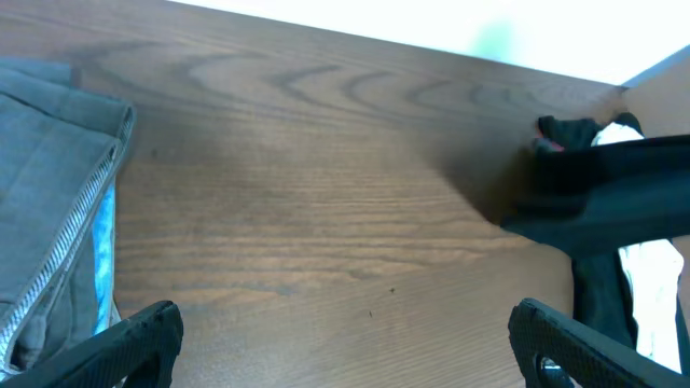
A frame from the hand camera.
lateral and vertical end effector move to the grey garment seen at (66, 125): left: 7.8 inches, up: 0.3 inches
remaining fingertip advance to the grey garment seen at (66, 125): 6.6 inches
